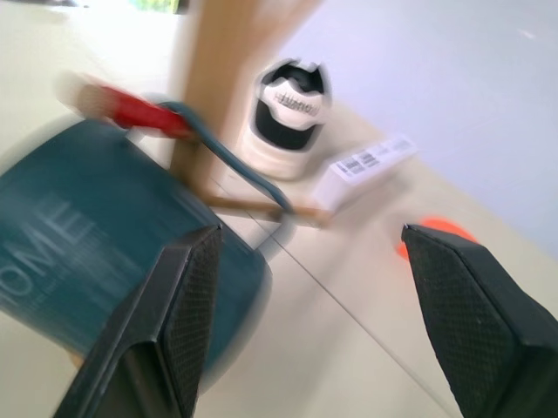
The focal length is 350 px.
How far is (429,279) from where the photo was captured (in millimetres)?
86

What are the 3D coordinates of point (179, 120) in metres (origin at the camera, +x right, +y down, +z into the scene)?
(-0.039, -0.036, 0.139)

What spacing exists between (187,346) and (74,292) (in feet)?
0.23

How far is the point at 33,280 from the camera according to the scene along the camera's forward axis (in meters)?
0.12

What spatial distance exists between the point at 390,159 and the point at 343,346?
23.7 cm

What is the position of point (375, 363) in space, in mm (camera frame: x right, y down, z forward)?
(85, 131, 289)

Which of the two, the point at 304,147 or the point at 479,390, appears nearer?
the point at 479,390

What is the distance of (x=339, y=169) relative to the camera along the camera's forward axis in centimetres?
35.7

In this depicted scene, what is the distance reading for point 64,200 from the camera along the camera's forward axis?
0.385ft

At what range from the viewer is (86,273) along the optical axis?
0.12 m

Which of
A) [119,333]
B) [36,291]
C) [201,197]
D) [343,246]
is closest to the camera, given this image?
[119,333]

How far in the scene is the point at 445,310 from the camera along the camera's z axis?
0.256ft

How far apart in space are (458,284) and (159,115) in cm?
11.3

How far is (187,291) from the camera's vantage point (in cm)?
7.0

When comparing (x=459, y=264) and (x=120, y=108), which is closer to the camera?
(x=459, y=264)

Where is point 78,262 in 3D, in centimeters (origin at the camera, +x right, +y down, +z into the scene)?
(-6.7, 1.8, 11.7)

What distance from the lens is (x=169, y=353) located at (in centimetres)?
6.1

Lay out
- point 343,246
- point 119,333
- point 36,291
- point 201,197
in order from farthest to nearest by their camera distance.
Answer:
point 343,246 > point 201,197 > point 36,291 > point 119,333

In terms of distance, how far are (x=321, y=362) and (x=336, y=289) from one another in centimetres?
7.9

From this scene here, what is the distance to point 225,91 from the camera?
0.14 meters

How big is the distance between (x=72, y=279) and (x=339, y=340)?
0.23 metres

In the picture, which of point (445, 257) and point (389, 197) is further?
point (389, 197)
